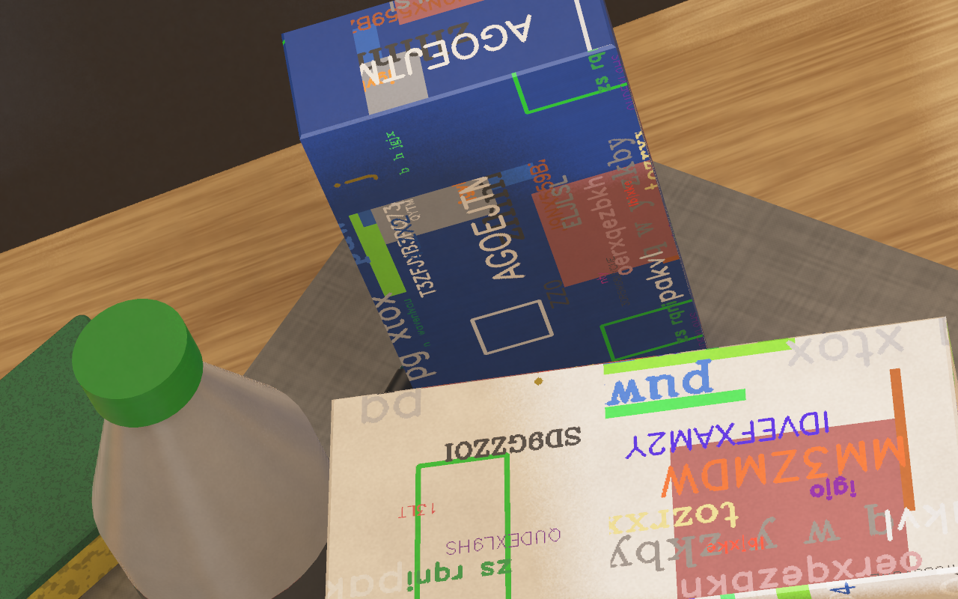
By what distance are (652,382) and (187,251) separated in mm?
395

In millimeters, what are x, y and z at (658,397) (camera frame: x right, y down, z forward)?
(39, 21, 619)

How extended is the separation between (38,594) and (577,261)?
0.688 feet

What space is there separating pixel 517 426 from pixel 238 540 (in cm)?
13.8

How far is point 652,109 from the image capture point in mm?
978

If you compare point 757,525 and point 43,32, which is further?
point 43,32

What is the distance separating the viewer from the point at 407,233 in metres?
0.802

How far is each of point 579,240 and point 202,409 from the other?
14.4cm

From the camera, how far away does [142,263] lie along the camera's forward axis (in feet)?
3.254

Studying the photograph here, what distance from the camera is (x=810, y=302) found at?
916 millimetres

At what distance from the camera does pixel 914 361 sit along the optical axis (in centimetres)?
60.9

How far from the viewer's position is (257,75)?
1177mm

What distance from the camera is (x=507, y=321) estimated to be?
842 mm

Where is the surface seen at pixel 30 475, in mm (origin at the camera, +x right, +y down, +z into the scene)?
(-144, 56, 917)

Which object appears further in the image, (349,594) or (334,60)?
(334,60)

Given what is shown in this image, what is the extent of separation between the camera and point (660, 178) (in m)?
0.959

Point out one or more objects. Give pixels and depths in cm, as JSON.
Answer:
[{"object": "box", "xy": [492, 185], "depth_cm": 79.2}]

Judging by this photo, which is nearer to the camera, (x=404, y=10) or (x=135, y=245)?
(x=404, y=10)
